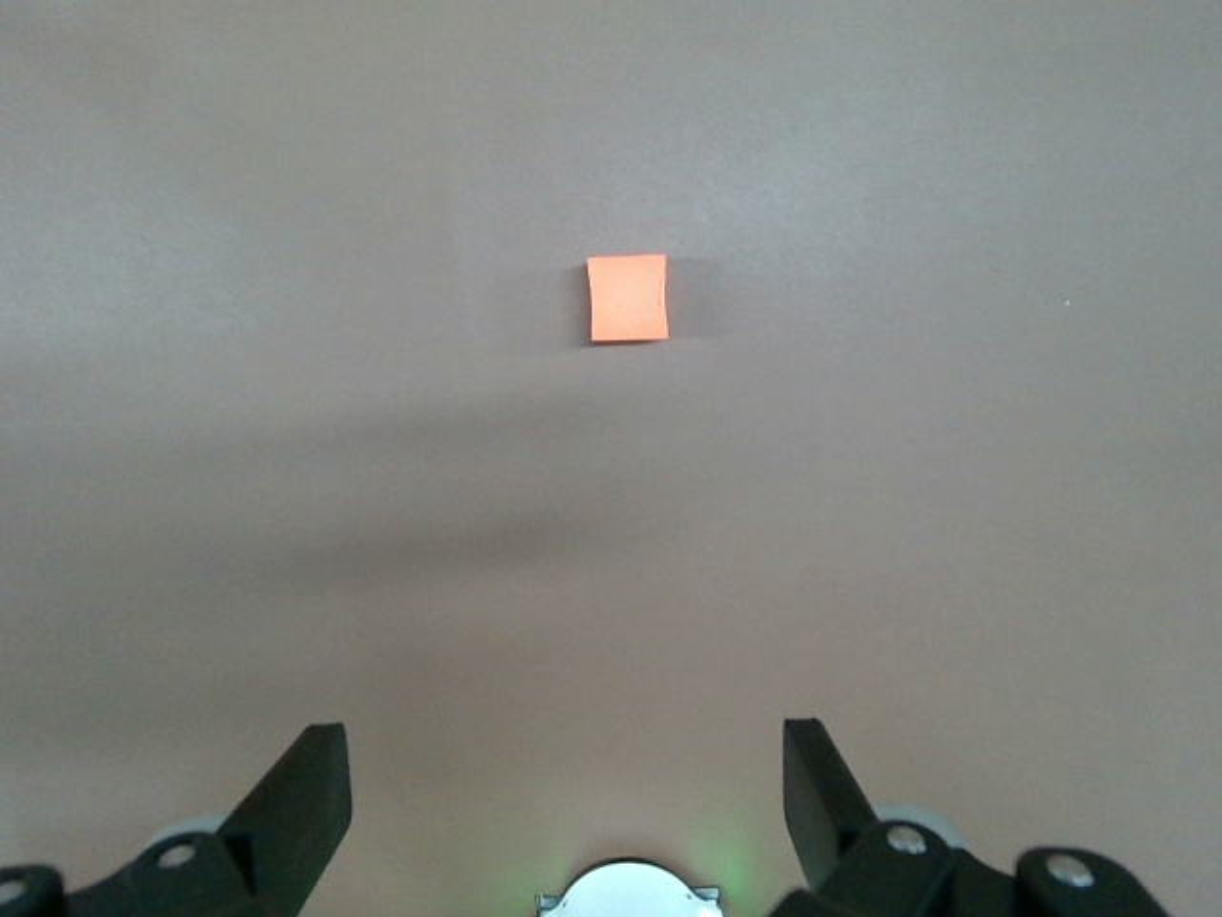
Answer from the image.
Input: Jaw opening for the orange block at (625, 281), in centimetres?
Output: Around 5.5 cm, I'd say.
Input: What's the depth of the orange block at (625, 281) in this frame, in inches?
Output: Roughly 22.6 in from the viewpoint.
